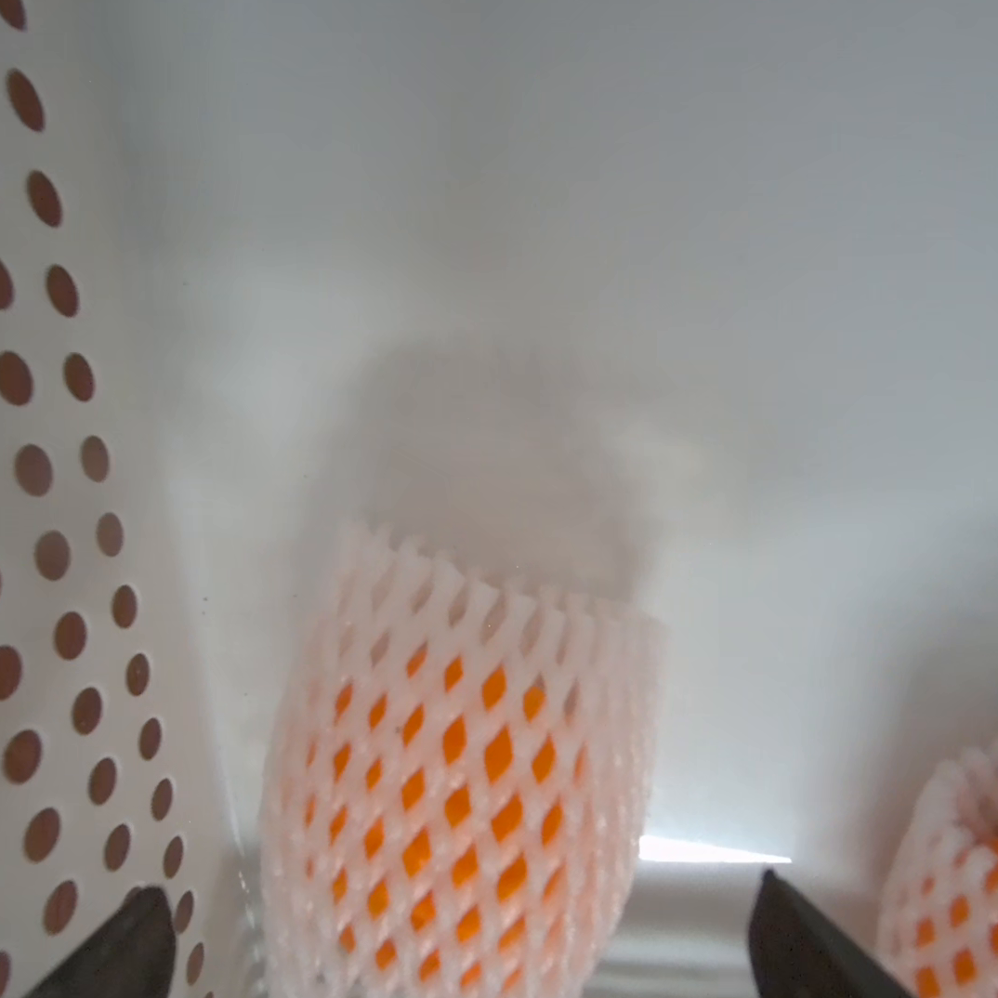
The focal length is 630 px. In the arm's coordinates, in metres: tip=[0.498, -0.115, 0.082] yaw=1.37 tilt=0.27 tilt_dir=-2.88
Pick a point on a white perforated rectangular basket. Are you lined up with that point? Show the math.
White perforated rectangular basket: at (824, 315)
Where the gripper would land: (476, 843)
Offset right in the picture: about 0.065 m
Offset up in the picture: about 0.084 m
Picture right, in the arm's axes = (cos(yaw), sin(yaw)) = (cos(1.37), sin(1.37)) = (0.199, 0.980)
Picture up, in the arm's axes = (-sin(yaw), cos(yaw)) = (-0.980, 0.199)
Move = offset right * picture right + offset up * picture up = 0.065 * (0.199, 0.980) + 0.084 * (-0.980, 0.199) = (-0.069, 0.080) m
Goal = tip + move = (0.498, -0.115) + (-0.069, 0.080) = (0.429, -0.035) m
Distance to move = sqrt((-0.069)^2 + 0.080^2) = 0.106 m
Lined up (within 0.02 m)? 0.106 >= 0.02, so no
